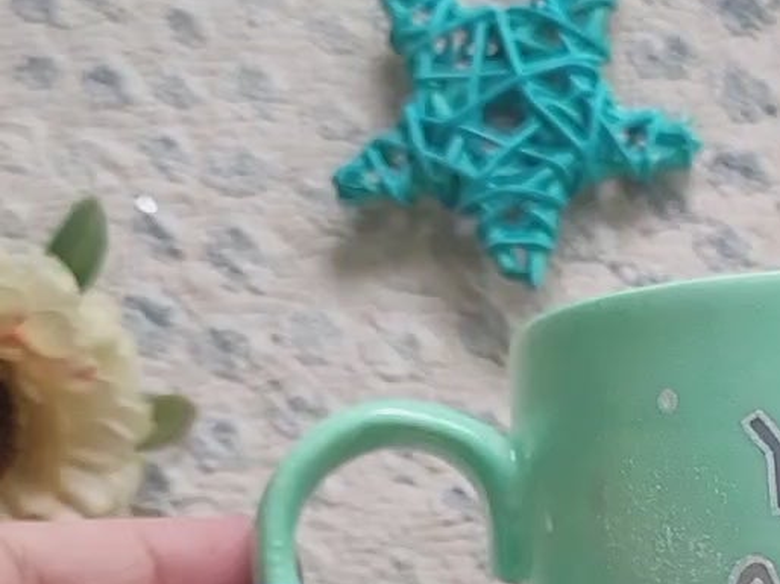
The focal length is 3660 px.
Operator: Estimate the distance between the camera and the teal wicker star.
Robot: Approx. 53.9 centimeters.
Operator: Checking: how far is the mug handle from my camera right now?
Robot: Approx. 48.6 centimeters.
